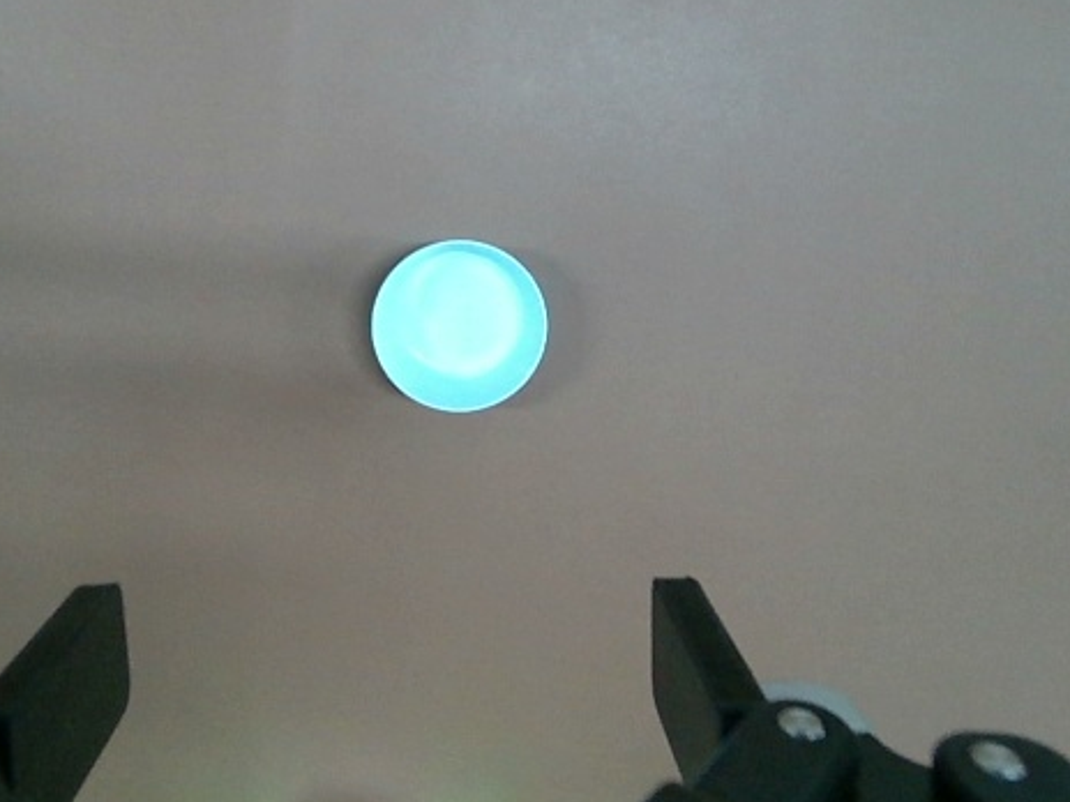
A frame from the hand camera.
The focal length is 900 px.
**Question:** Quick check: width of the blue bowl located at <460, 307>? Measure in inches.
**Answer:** 4.7 inches or so.

